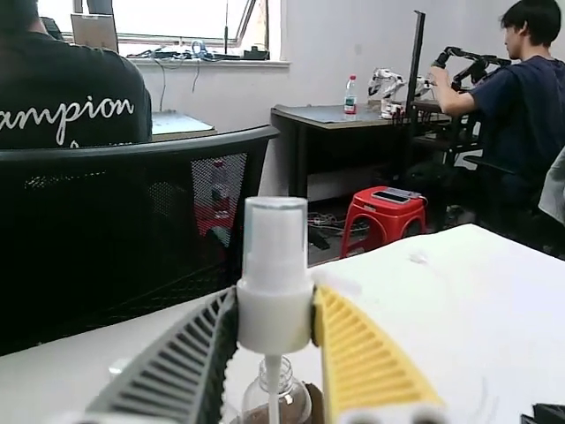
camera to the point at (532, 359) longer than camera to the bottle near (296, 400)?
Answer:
yes
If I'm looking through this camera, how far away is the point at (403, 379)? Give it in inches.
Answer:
3.4
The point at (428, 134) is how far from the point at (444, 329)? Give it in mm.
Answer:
1900
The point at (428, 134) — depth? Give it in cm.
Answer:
214.7
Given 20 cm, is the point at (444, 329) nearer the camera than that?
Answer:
no
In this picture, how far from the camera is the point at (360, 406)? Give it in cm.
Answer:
7.8
